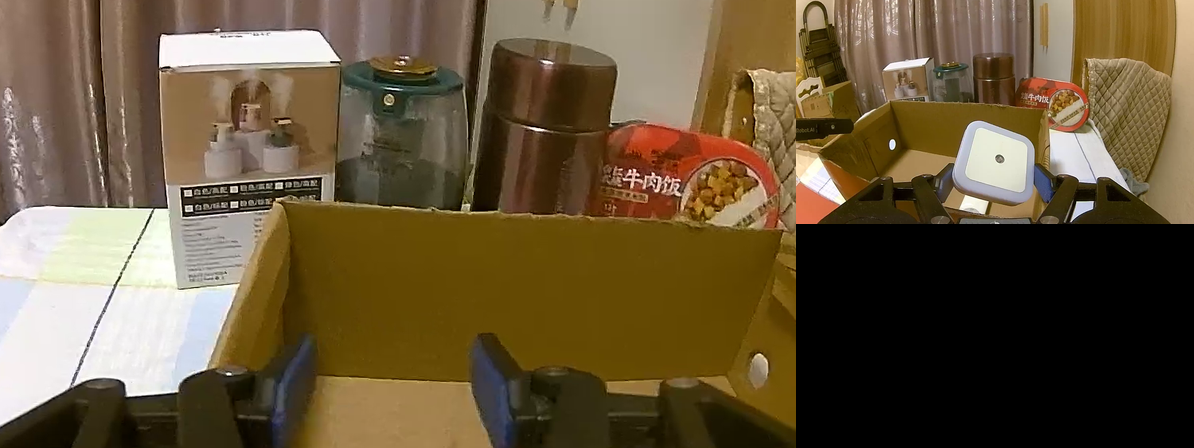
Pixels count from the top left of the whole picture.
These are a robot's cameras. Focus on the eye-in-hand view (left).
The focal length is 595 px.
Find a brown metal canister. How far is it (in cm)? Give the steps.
Position in the image: (544, 125)
Edges: (479, 120), (606, 138)
Apparent size = √((606 - 479)² + (138 - 120)²) = 128 px
Physical size ≈ 10.9 cm
Distance from the camera = focal length × physical size / apparent size = 595 × 10.9 / 128 = 50.7 cm
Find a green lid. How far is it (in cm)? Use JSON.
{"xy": [428, 85], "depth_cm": 46.1}
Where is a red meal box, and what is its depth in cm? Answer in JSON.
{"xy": [691, 182], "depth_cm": 52.1}
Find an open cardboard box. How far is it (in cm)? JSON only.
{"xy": [532, 292], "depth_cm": 35.1}
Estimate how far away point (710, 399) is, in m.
0.09
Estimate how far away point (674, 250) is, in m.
0.34
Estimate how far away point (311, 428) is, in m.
0.34
